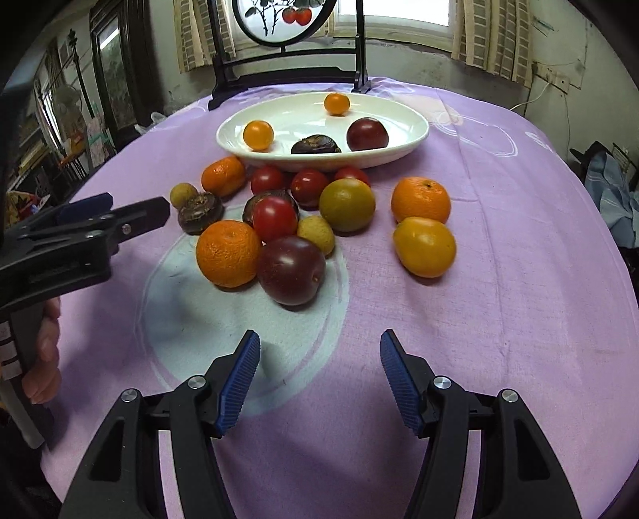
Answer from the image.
### Pixel (x=413, y=242) is how far from the camera (centimeters)? No need to be exact.
13 cm.

### Would you say pixel (x=372, y=98) or pixel (x=155, y=245) is farther from the camera?
Pixel (x=372, y=98).

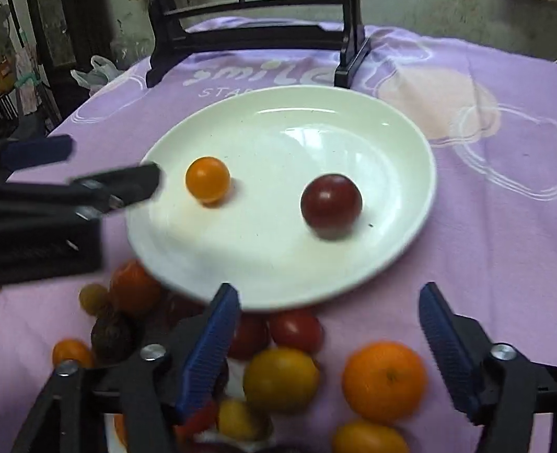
### Pixel (x=509, y=269) is how far from the camera (centimeters)? No need to be exact.
18 cm.

### Would you say pixel (x=421, y=108) or pixel (x=125, y=299) is farther from the camera?
Pixel (x=421, y=108).

